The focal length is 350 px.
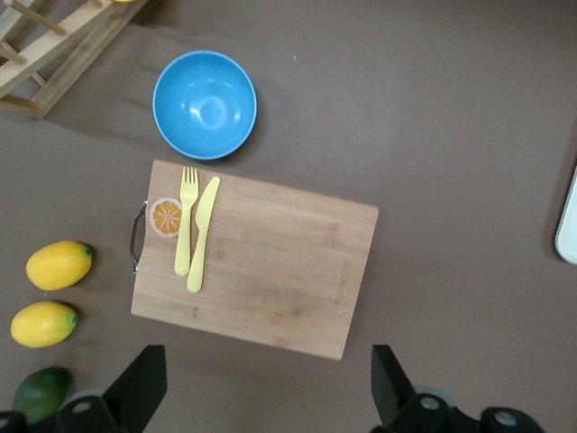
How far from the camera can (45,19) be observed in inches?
15.60

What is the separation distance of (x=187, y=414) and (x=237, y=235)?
0.308 metres

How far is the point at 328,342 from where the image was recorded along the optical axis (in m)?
0.529

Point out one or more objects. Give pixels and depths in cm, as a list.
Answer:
- orange-slice sticker (167, 218): 50.8 cm
- dark green avocado (40, 394): 49.9 cm

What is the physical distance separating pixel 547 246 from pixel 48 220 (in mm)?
751

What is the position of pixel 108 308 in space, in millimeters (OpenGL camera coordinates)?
(-285, -138, -542)

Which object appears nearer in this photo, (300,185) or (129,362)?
(300,185)

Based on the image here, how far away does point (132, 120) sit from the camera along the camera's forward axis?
1.657ft

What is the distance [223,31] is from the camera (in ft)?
1.598

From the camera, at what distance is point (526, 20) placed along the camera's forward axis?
47.5 cm

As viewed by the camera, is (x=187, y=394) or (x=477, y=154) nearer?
(x=477, y=154)

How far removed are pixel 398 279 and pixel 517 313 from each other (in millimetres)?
191

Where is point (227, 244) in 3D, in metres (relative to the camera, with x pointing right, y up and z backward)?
(-0.094, -0.035, -0.514)

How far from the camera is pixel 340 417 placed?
1.822ft

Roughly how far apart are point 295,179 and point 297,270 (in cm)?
13.2

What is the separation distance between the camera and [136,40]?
0.491m

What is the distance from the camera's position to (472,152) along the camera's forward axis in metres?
0.499

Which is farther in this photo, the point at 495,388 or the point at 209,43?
the point at 495,388
